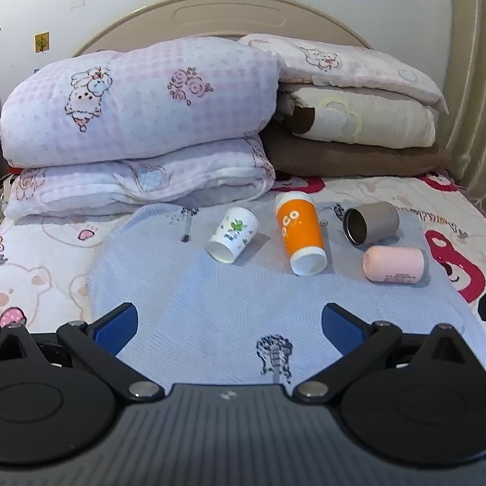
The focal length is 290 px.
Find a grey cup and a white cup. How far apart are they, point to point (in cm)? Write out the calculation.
Grey cup: pixel (371, 227), depth ~ 46.9 cm
White cup: pixel (232, 239), depth ~ 46.0 cm
Offset across the image ~ 25.1 cm
Depth offset = 46.9 - 46.0 = 0.9 cm
Straight-line distance = sqrt(offset across the image**2 + depth offset**2) = sqrt(25.1**2 + 0.9**2) = 25.1 cm
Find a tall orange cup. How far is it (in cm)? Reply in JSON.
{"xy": [300, 239], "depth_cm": 44.3}
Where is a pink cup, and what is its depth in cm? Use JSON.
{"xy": [394, 265], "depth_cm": 40.6}
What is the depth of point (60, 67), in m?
0.50
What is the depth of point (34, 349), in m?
0.07
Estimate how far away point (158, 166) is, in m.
0.59
